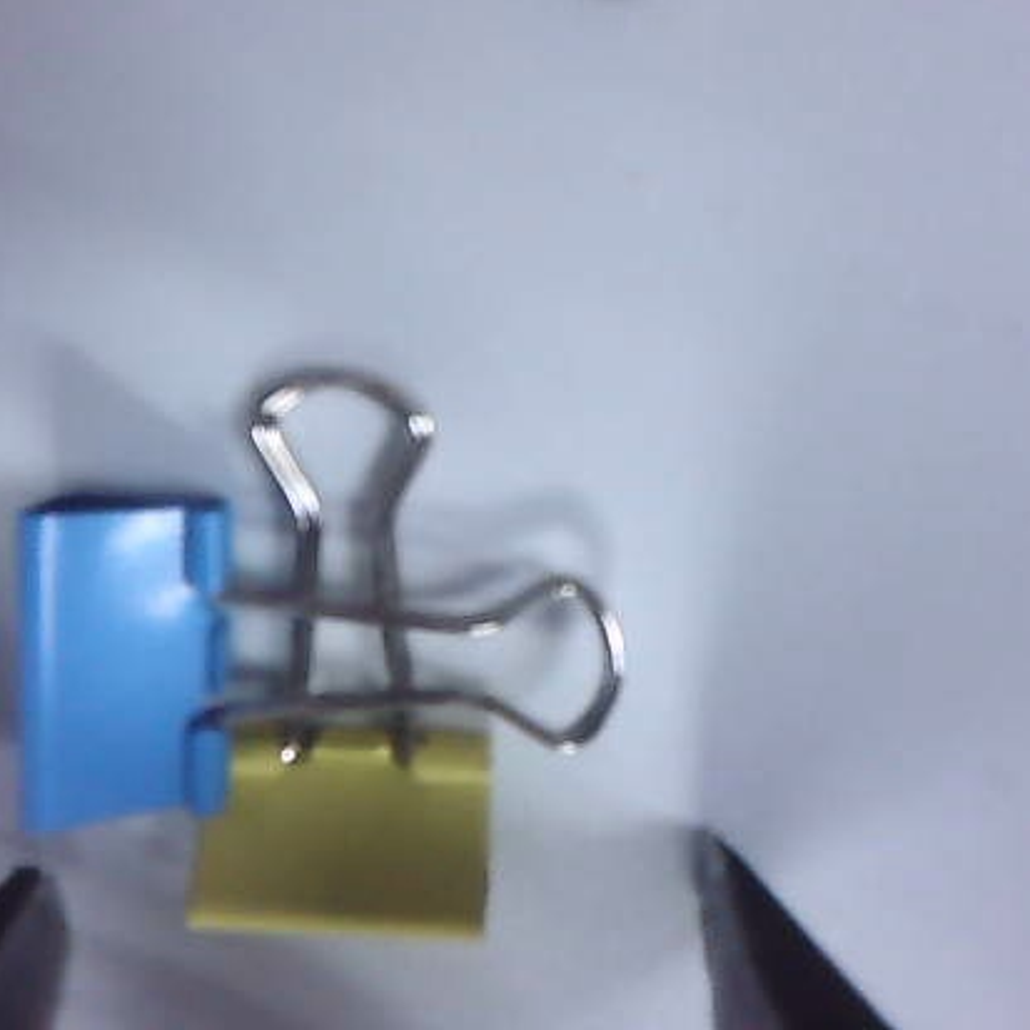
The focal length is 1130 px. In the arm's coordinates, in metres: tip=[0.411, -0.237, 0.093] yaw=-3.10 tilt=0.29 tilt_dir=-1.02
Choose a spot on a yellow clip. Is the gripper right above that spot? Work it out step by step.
Yellow clip: pixel (345, 841)
Spot straight below the gripper: (374, 888)
Error right in the picture ≈ -0.003 m
Error up in the picture ≈ 0.003 m
Picture right, in the arm's axes = (cos(yaw), sin(yaw)) = (cos(-3.10), sin(-3.10)) = (-0.999, -0.042)
Picture up, in the arm's axes = (-sin(yaw), cos(yaw)) = (0.042, -0.999)
Move = error right × picture right + error up × picture up = -0.003 × (-0.999, -0.042) + 0.003 × (0.042, -0.999) = (0.003, -0.003) m
Target = tip + move = (0.411, -0.237) + (0.003, -0.003) = (0.414, -0.240) m
Length of the move = √(0.003² + (-0.003)²) = 0.004 m
Lined up (within 0.02 m)? 0.004 < 0.02, so yes
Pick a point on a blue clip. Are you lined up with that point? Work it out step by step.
Blue clip: pixel (123, 579)
Spot straight below the gripper: (374, 888)
Error right in the picture ≈ -0.020 m
Error up in the picture ≈ 0.027 m
Picture right, in the arm's axes = (cos(yaw), sin(yaw)) = (cos(-3.10), sin(-3.10)) = (-0.999, -0.042)
Picture up, in the arm's axes = (-sin(yaw), cos(yaw)) = (0.042, -0.999)
Move = error right × picture right + error up × picture up = -0.020 × (-0.999, -0.042) + 0.027 × (0.042, -0.999) = (0.021, -0.026) m
Target = tip + move = (0.411, -0.237) + (0.021, -0.026) = (0.432, -0.263) m
Length of the move = √(0.021² + (-0.026)²) = 0.033 m
Lined up (within 0.02 m)? 0.033 ≥ 0.02, so no
